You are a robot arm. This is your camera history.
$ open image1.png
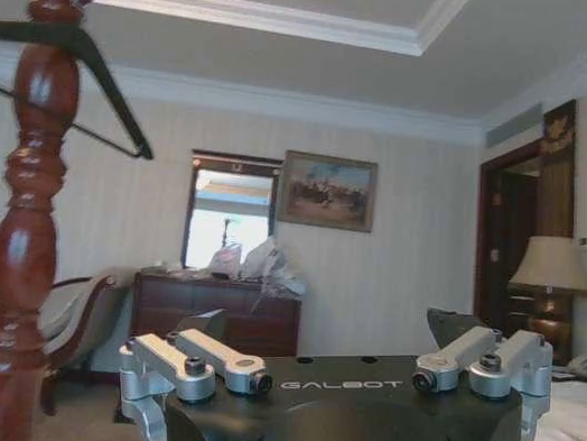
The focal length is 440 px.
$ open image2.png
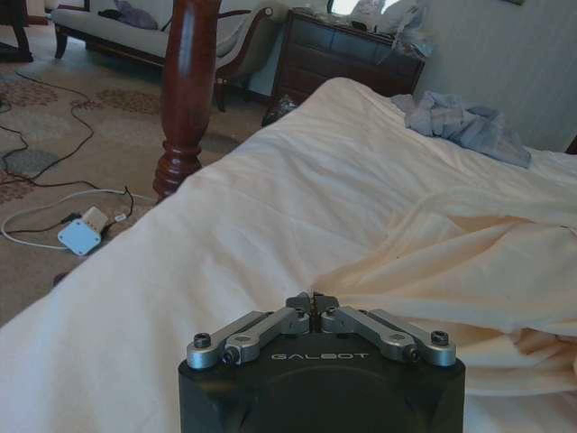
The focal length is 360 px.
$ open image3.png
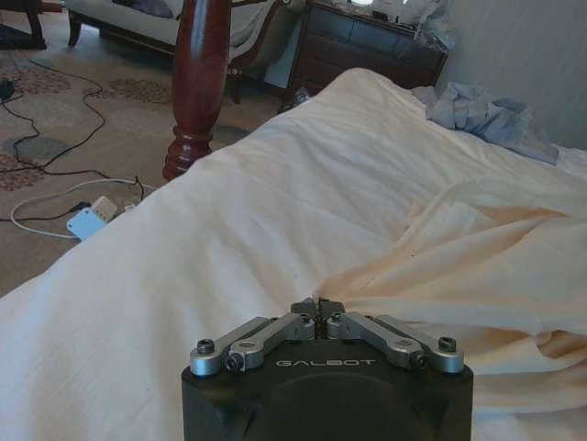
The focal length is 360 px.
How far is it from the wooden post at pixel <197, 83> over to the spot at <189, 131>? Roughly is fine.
Roughly 0.1 meters.
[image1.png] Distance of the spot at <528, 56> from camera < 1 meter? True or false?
False.
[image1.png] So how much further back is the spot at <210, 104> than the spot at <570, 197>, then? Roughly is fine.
Roughly 1.0 meters.
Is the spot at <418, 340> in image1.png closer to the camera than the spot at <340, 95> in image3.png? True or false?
False.
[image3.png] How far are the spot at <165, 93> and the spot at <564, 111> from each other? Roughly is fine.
Roughly 3.3 meters.
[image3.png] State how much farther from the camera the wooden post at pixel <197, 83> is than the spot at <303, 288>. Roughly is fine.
Roughly 0.4 meters.
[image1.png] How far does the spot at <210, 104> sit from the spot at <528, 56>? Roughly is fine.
Roughly 2.4 meters.
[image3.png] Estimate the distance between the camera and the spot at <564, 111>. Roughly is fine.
Roughly 3.1 meters.
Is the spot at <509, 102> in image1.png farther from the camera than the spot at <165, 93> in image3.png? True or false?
True.
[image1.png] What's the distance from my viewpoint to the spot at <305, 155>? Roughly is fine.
Roughly 3.8 meters.
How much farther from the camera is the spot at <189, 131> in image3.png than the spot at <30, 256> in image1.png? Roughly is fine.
0.1 meters.
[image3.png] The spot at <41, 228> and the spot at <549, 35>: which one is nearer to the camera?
The spot at <41, 228>.
